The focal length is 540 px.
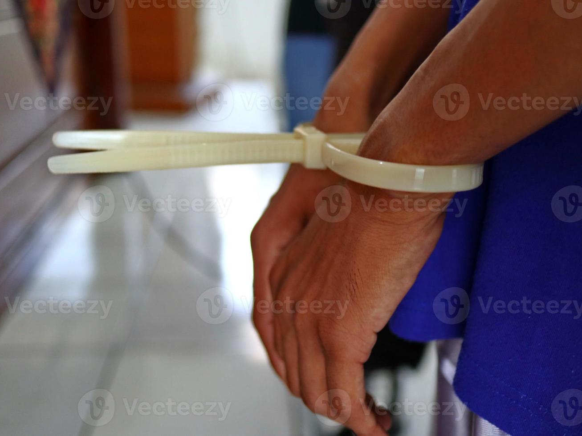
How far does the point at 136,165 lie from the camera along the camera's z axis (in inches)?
13.6

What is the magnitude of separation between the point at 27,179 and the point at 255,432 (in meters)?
0.90

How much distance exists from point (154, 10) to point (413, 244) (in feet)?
12.0

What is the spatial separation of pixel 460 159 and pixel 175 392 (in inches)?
33.8

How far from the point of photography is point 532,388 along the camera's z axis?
32 centimetres

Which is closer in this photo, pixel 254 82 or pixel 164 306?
pixel 164 306

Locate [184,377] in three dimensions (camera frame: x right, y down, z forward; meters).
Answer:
(-0.21, 0.31, 1.06)

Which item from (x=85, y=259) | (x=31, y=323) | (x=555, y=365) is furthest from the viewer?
(x=85, y=259)

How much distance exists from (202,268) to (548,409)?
1276 mm

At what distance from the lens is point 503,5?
257 millimetres

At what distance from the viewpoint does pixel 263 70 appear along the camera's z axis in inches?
194

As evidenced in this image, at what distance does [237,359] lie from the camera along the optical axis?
113cm

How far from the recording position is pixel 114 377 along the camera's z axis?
1039 mm

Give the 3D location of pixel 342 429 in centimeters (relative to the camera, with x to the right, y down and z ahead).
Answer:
(9, 36, 91)

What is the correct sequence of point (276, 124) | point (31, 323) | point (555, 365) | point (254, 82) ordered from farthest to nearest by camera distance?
point (254, 82)
point (276, 124)
point (31, 323)
point (555, 365)

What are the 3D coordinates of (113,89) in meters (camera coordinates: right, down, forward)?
(-0.70, -0.51, 2.16)

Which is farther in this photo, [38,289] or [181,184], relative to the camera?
[181,184]

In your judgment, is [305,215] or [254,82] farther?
[254,82]

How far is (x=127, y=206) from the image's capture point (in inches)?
75.3

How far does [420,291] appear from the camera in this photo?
388 mm

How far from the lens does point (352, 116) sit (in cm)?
48

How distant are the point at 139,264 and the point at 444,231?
1.25 m

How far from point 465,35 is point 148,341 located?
1.03m
